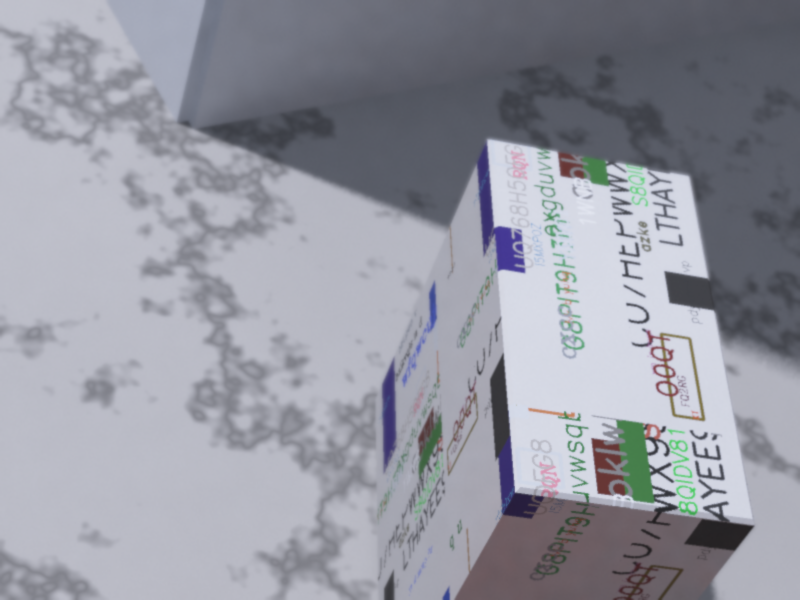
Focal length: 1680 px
closest to cam between the surface at (137,338) and the box at pixel (561,396)? Format: JSON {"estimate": "box at pixel (561,396)"}
Tell me the distance from the viewpoint to the surface at (745,403). (in inches) Roughly is fine. Format: JSON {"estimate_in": 19}
Need the camera-distance difference: the surface at (237,100) minus the surface at (386,446). (in inches) Roughly is fine. Format: JSON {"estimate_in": 3}
How far do you reckon the box at pixel (561,396) is from the surface at (745,403), in inches? Roughly is fine. Format: JSON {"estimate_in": 6}
